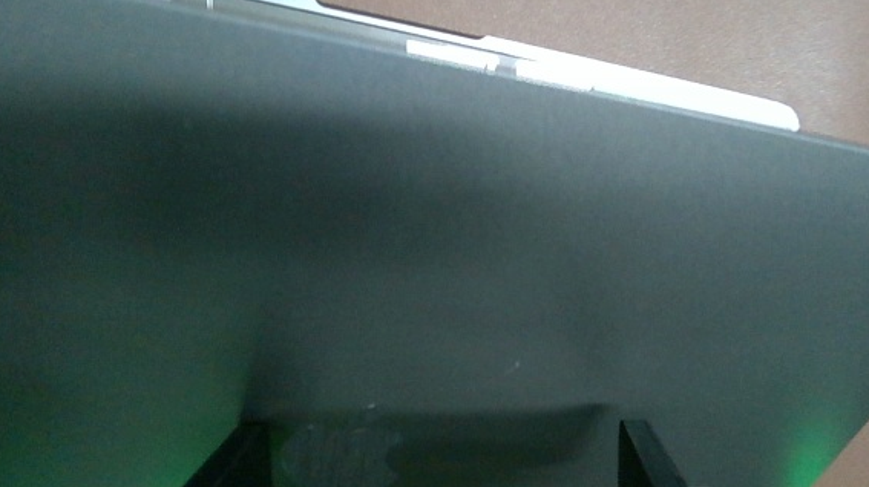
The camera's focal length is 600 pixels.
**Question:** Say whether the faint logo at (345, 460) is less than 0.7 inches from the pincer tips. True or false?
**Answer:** false

